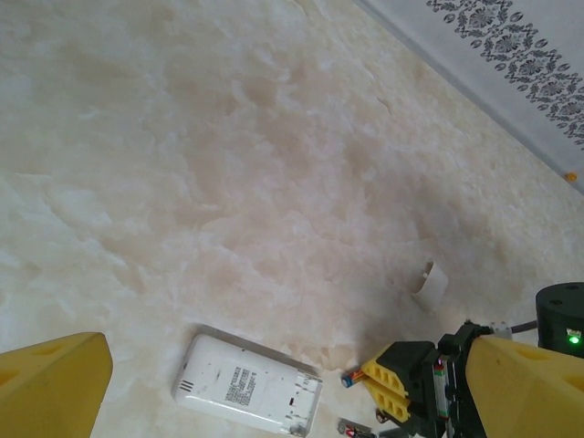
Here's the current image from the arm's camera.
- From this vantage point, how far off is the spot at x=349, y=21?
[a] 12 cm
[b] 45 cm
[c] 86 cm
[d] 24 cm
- [b] 45 cm
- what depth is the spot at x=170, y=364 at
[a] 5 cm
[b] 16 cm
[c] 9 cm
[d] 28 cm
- [d] 28 cm
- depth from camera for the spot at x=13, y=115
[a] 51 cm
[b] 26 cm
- [b] 26 cm
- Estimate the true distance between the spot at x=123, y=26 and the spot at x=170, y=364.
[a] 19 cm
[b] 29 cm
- [b] 29 cm
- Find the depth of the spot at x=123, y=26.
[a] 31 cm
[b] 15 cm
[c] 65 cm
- [a] 31 cm
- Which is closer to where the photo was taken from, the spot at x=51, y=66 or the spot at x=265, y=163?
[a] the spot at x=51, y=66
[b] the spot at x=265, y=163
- [a] the spot at x=51, y=66
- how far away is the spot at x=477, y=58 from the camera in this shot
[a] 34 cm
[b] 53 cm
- [b] 53 cm
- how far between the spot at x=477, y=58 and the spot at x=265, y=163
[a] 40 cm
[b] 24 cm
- [a] 40 cm
